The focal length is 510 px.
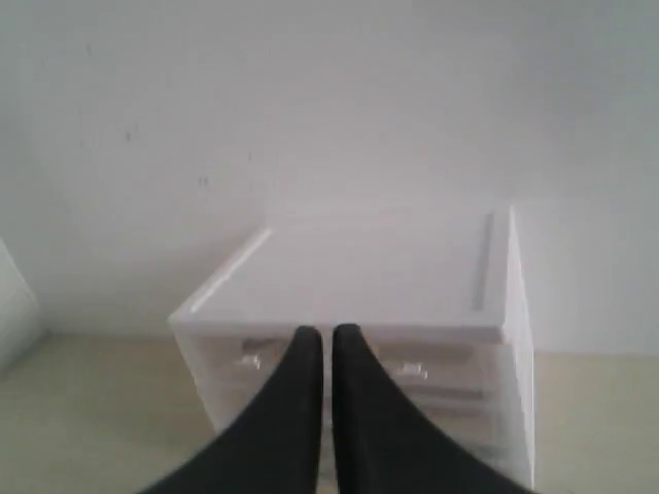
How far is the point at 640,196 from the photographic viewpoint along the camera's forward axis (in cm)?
56.0

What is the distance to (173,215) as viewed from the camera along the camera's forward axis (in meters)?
0.799

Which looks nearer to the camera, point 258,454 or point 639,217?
point 258,454

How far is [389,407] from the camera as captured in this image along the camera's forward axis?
0.266 feet

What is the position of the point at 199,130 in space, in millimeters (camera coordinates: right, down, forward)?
(-179, -130, 708)

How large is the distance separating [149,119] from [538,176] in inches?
20.60

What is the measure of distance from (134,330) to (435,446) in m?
1.003

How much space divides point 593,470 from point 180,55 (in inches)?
26.74

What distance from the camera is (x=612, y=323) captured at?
643 millimetres

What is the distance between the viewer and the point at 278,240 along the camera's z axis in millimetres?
702

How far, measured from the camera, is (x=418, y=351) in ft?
1.504

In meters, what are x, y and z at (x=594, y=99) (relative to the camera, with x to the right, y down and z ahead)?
(0.277, -0.129, 0.532)

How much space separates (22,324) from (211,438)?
0.585 m

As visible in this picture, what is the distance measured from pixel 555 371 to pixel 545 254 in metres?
0.163

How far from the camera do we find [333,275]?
0.565 m

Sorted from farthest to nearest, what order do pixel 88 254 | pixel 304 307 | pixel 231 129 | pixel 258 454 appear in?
pixel 88 254 > pixel 231 129 > pixel 304 307 > pixel 258 454

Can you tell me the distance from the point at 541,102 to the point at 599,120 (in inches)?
2.45

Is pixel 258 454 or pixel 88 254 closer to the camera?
pixel 258 454

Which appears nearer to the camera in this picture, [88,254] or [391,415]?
[391,415]

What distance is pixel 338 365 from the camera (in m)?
0.096

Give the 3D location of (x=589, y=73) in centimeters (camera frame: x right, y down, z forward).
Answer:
(26.7, -15.3, 52.3)

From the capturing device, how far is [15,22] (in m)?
0.727

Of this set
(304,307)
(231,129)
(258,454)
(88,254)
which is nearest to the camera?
(258,454)
